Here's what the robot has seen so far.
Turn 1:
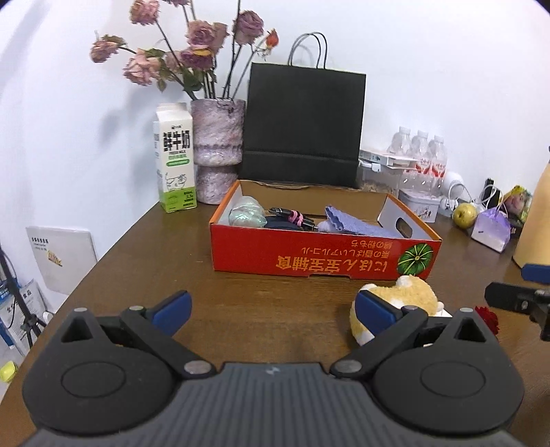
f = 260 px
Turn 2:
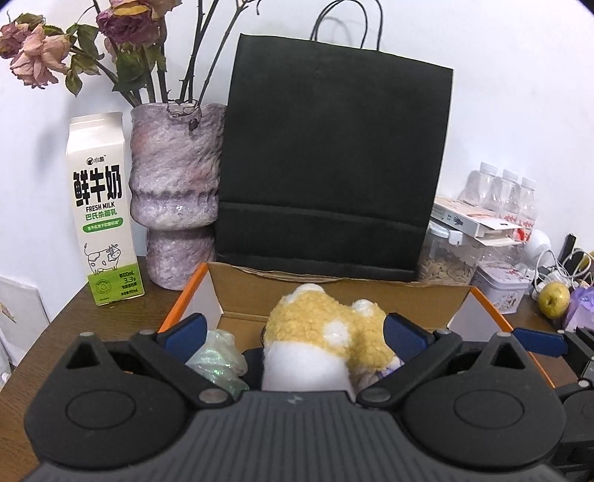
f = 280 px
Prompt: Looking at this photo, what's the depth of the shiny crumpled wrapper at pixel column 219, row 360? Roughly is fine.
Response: 179 millimeters.

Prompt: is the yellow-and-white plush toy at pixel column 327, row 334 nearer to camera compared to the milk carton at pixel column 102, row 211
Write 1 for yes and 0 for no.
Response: 1

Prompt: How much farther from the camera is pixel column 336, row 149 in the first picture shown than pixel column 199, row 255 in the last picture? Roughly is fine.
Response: 186 millimeters.

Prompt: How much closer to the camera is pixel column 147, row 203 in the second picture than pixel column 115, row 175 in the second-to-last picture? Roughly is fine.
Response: 371 millimeters.

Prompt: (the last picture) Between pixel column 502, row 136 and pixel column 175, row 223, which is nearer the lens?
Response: Pixel column 175, row 223.

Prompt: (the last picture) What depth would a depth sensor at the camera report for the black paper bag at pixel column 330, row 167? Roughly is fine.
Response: 296 millimeters.

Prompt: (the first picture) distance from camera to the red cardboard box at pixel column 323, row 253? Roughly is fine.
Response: 324 millimeters.

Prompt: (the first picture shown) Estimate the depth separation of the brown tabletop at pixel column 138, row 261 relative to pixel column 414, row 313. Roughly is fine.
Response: 261 millimeters.

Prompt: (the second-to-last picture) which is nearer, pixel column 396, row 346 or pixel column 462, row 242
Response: Pixel column 396, row 346.

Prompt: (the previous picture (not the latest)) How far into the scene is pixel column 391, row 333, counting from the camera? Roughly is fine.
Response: 76 millimeters.

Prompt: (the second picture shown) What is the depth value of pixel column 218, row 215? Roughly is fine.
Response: 310 millimeters.

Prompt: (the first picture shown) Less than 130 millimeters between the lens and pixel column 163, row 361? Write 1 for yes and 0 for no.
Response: 1

